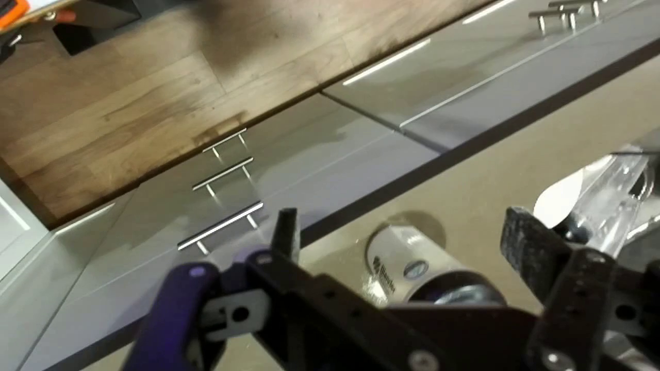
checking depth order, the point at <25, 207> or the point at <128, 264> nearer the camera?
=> point at <128, 264>
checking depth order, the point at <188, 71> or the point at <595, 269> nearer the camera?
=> point at <595, 269>
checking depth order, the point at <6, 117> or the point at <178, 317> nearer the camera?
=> point at <178, 317>
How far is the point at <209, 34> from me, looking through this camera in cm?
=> 106.5
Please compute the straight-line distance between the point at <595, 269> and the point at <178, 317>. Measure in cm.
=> 11.1
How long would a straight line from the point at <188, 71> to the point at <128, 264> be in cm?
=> 66.8
